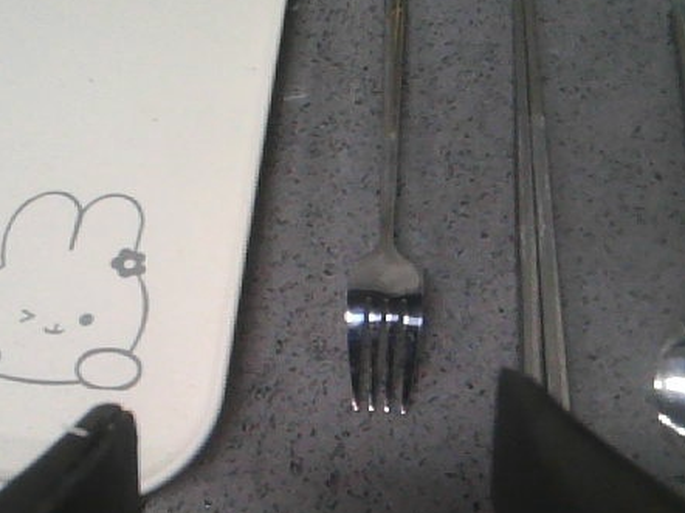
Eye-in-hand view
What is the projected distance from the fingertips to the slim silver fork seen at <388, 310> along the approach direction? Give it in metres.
0.123 m
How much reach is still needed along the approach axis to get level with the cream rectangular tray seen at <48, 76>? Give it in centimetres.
20.6 cm
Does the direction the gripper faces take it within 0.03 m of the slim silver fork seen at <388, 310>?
No
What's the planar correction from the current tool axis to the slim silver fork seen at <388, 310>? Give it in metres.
Right: 0.023 m, down: 0.035 m
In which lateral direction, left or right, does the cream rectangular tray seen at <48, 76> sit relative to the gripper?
Left
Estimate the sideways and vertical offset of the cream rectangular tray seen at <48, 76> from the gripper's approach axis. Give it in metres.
Left: 0.105 m, up: 0.027 m
